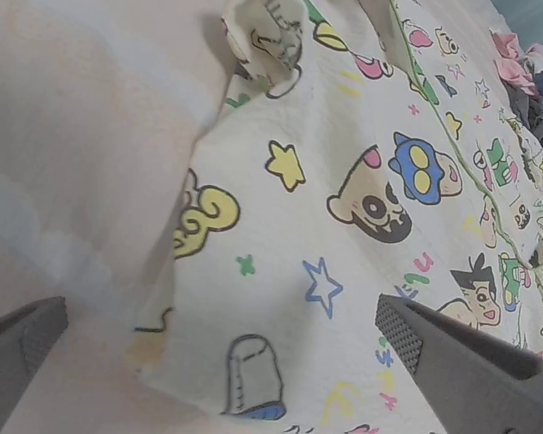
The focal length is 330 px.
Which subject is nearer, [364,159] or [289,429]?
[289,429]

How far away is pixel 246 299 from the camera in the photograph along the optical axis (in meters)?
0.110

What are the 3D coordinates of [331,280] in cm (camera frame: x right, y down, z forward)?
(2.5, 2.6, 13.7)

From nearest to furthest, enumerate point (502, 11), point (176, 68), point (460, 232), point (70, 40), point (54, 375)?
point (54, 375), point (70, 40), point (176, 68), point (460, 232), point (502, 11)

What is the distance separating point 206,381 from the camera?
3.74 inches

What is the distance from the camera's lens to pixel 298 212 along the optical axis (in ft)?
0.443

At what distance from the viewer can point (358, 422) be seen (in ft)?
0.428

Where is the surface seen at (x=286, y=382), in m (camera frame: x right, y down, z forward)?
(0.006, 0.057, 0.111)

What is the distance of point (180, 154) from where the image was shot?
4.49 inches

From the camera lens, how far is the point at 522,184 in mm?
381

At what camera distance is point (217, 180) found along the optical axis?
11.7 cm

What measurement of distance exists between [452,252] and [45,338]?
8.40 inches

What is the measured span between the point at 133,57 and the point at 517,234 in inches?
15.04

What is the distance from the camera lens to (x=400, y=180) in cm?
18.7

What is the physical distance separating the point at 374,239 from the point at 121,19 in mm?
146

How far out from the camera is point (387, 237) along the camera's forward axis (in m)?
0.146

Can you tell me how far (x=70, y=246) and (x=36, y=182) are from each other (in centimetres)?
2.2

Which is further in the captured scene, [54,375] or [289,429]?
[289,429]

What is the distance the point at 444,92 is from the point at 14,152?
0.972ft

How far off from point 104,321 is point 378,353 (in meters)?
0.115

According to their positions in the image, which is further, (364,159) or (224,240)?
(364,159)

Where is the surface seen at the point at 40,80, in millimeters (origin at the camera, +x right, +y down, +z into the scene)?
(-79, -44, 88)

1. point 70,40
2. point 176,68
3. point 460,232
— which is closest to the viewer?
point 70,40
